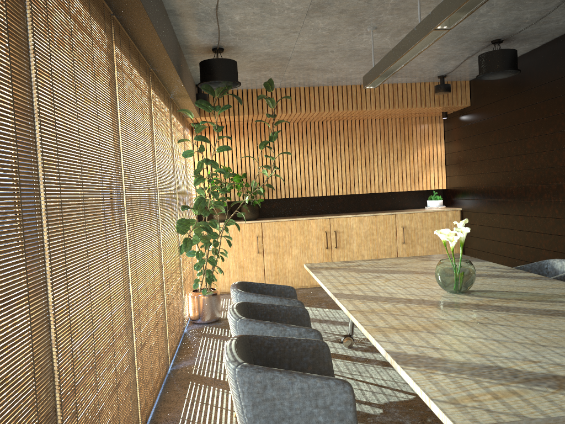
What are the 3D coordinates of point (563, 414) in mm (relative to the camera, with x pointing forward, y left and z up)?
(1697, -975, -703)

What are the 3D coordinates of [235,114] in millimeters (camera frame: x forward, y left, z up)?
(8109, 782, 1614)

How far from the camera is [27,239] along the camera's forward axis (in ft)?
6.20

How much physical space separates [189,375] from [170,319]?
694mm

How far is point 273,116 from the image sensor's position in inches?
263

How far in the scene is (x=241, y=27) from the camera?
511 centimetres

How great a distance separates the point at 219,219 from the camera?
883cm

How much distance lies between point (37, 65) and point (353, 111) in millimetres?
6804

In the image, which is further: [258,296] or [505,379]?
[258,296]

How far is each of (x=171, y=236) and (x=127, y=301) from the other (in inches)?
91.6

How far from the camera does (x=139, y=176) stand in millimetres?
4047

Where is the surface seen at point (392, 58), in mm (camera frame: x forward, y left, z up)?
(4529, -1019, 1422)

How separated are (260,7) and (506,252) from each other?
5.40 meters

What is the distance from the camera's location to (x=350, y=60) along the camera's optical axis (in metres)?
6.67

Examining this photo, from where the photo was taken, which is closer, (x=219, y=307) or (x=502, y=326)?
(x=502, y=326)

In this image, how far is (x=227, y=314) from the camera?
7.23 metres

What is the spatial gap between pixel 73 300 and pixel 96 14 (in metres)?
1.79

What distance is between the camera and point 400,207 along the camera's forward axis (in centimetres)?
978

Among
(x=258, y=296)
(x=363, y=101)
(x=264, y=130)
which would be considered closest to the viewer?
(x=258, y=296)

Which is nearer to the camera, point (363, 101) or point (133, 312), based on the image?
point (133, 312)

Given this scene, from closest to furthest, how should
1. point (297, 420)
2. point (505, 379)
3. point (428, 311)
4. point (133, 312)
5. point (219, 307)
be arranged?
point (505, 379), point (297, 420), point (428, 311), point (133, 312), point (219, 307)

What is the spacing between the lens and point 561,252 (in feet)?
20.6

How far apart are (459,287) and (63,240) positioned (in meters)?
2.69
